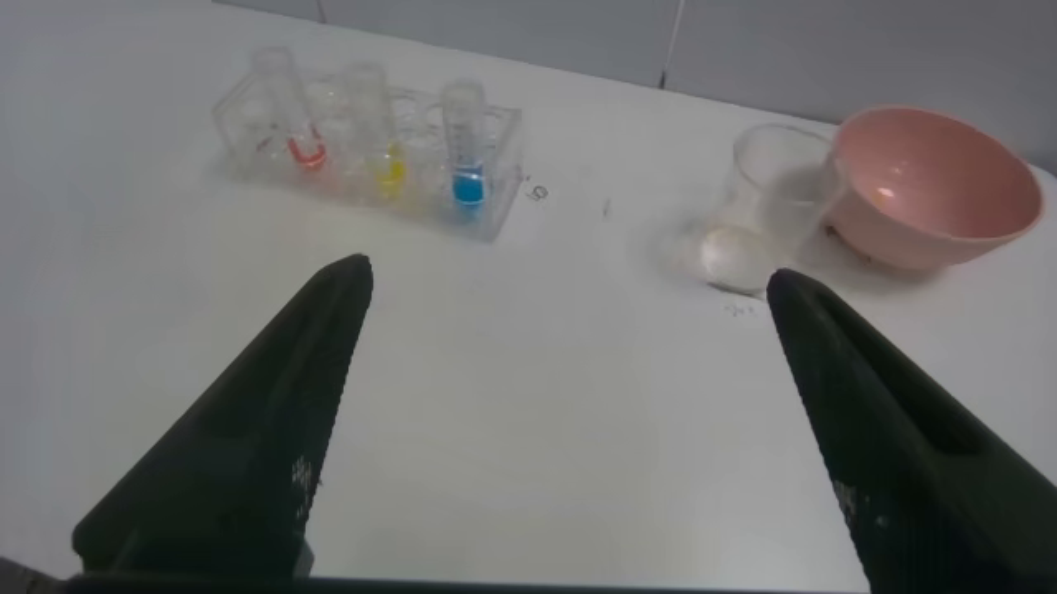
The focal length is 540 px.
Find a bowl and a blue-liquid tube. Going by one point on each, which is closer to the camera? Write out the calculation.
Bowl: at (942, 200), depth ~ 45.0 cm
Blue-liquid tube: at (464, 91), depth ~ 36.9 cm
Depths: 36.9 < 45.0
Answer: blue-liquid tube
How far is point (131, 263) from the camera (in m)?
0.431
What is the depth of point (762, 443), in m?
0.356
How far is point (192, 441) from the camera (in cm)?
7.3
